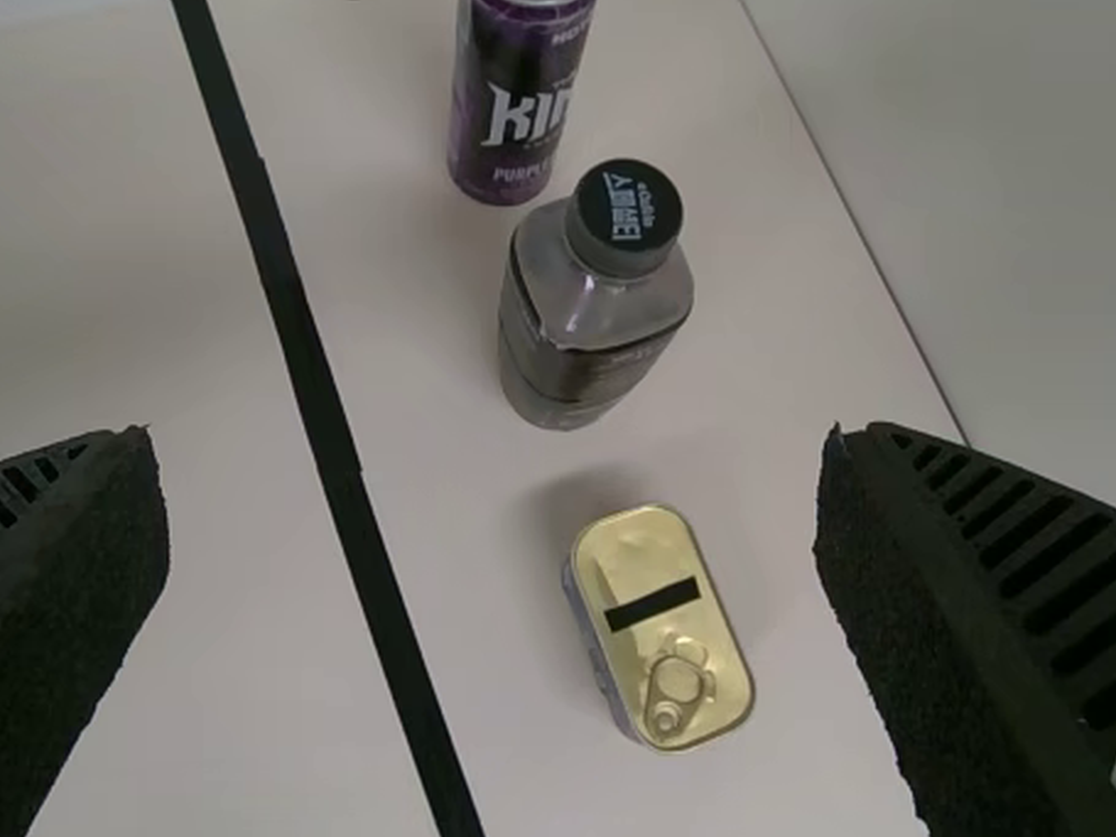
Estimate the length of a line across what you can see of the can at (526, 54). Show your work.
True size ≈ 5.3 cm
Edges: (457, 49), (580, 58)
Apparent size = √((580 - 457)² + (58 - 49)²) = 123 px
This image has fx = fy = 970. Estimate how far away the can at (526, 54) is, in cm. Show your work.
Depth = focal length × true size / apparent size = 970 × 5.3 / 123 = 41.8 cm
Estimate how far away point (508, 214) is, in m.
0.516
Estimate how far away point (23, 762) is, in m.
0.080
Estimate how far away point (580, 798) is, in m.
0.422
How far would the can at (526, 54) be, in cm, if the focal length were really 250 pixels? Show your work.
Depth = focal length × true size / apparent size = 250 × 5.3 / 123 = 10.8 cm
